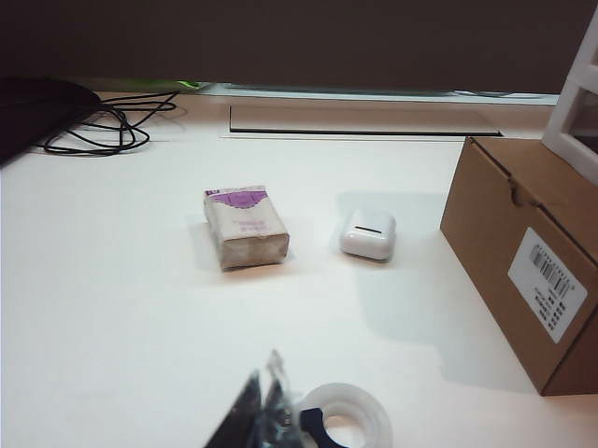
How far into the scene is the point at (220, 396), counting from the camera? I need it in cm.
23.7 centimetres.
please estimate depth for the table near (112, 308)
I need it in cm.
28.3 centimetres.
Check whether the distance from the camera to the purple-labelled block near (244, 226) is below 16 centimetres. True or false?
False.
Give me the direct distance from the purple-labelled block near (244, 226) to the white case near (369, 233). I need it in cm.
9.8 centimetres.
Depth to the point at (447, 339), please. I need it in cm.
28.0 centimetres.
